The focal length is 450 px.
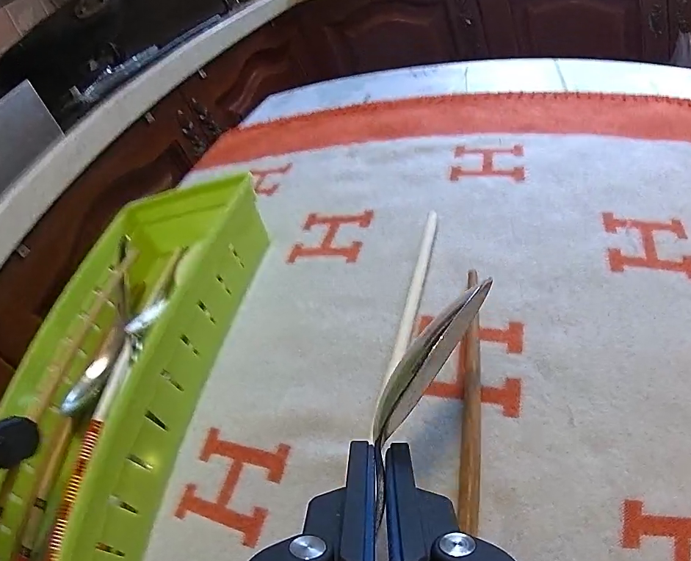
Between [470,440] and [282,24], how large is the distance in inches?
33.97

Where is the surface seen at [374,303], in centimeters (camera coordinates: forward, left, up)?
(21.5, -1.4, -1.1)

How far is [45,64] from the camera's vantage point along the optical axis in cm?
55.0

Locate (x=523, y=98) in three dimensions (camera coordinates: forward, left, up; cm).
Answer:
(32.2, -13.9, 15.1)

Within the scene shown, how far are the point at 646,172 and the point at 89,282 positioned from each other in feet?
1.175

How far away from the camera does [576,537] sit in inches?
4.43

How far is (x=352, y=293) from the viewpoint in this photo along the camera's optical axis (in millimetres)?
225

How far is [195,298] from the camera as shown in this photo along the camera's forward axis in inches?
8.37

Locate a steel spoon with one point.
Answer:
(432, 358)

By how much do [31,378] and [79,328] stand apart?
0.049m

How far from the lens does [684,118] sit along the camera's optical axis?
9.84 inches

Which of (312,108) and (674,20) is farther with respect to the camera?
(674,20)

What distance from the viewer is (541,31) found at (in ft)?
2.305

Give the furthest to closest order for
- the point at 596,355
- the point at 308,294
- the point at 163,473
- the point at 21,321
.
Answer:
the point at 21,321 > the point at 308,294 > the point at 163,473 > the point at 596,355

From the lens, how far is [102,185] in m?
0.462

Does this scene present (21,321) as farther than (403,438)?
Yes

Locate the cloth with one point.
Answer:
(686, 358)

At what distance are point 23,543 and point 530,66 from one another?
1.790 feet

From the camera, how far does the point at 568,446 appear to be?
135 mm
